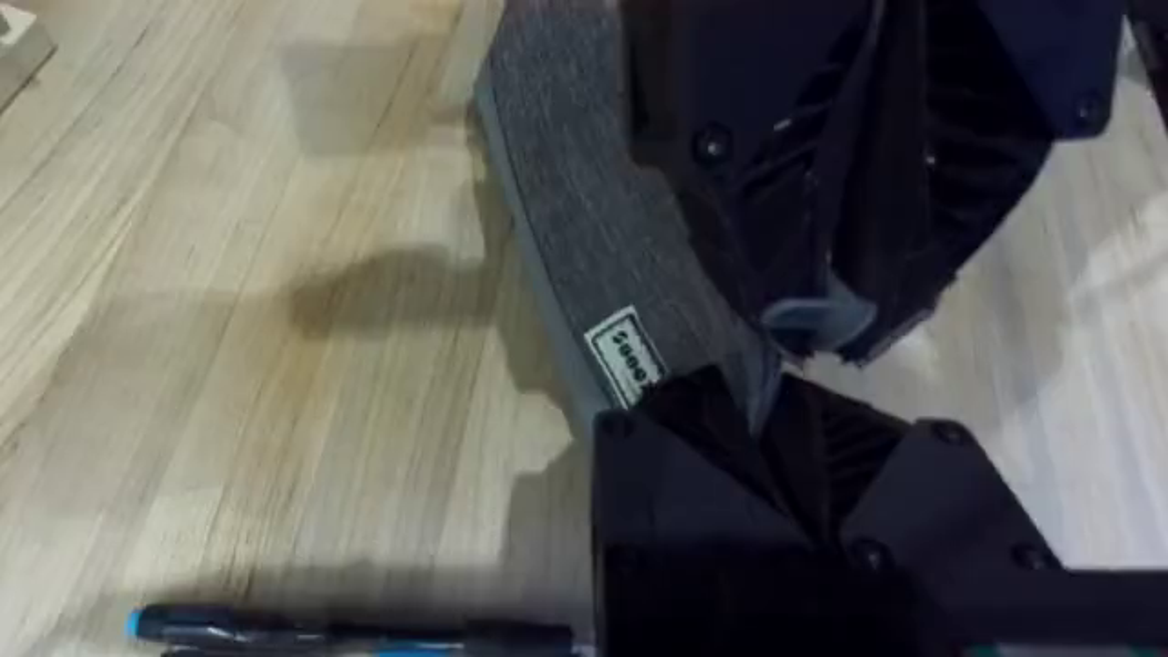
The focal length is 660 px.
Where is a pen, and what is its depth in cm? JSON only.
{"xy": [347, 630], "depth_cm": 20.0}
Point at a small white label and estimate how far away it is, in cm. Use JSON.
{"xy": [626, 360], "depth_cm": 21.3}
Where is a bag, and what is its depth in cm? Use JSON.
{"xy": [584, 238], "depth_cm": 22.4}
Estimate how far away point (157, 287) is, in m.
0.240
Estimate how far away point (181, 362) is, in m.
0.231
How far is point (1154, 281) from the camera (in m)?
0.352
